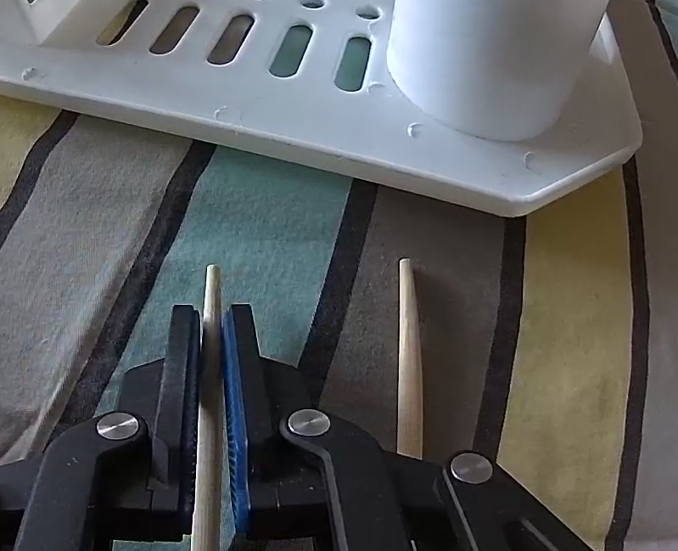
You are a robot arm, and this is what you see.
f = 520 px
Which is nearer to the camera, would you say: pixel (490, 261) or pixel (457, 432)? pixel (457, 432)
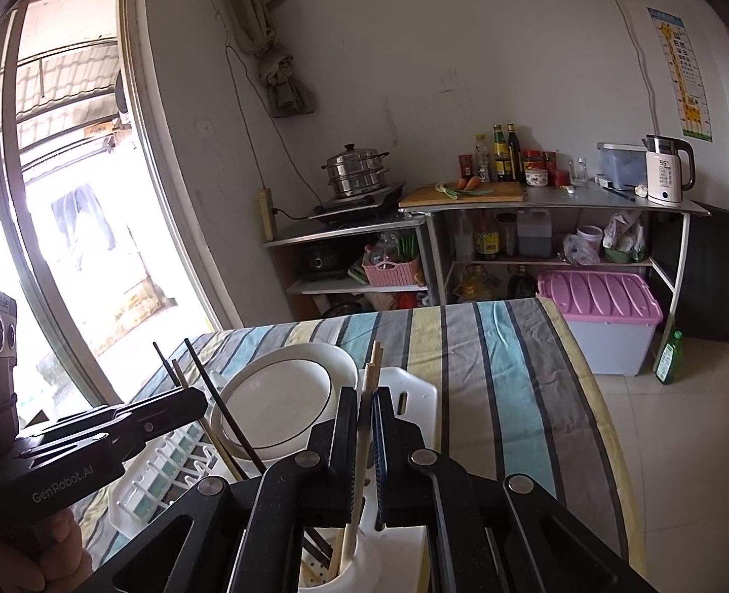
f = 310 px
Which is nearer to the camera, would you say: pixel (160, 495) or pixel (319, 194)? pixel (160, 495)
